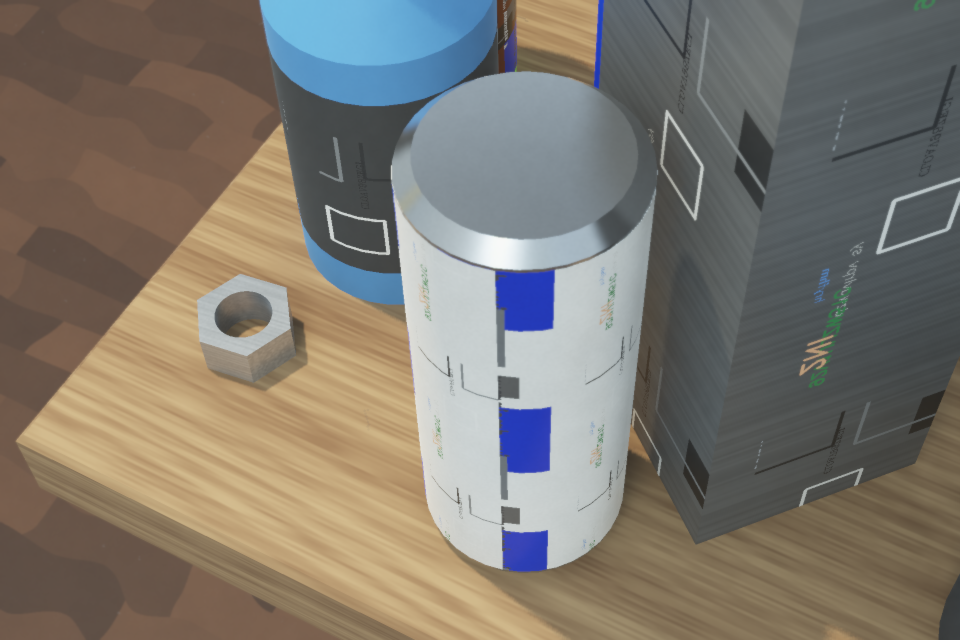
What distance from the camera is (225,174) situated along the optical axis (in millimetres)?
1436

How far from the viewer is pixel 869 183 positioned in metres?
0.286

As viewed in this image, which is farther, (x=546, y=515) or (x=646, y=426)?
(x=646, y=426)

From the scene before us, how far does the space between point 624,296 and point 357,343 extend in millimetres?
145

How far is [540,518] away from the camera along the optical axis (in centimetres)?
35.7

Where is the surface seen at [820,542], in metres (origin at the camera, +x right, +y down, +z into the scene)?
(0.089, 0.058, 0.388)

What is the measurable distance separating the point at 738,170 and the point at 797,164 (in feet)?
0.048

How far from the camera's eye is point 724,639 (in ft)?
1.222

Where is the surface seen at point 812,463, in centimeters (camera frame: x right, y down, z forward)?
(8.5, 3.7, 37.6)

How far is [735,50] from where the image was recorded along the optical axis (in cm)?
26.8

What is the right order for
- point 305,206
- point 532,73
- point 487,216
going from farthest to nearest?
point 305,206
point 532,73
point 487,216

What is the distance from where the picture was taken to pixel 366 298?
43.8 centimetres

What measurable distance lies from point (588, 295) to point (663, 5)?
6.0 centimetres

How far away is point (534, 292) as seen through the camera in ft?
0.934

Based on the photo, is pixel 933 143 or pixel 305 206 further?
pixel 305 206

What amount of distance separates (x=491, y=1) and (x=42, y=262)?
1.086 m

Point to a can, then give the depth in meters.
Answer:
(524, 309), 0.289 meters

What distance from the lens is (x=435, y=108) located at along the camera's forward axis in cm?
29.9
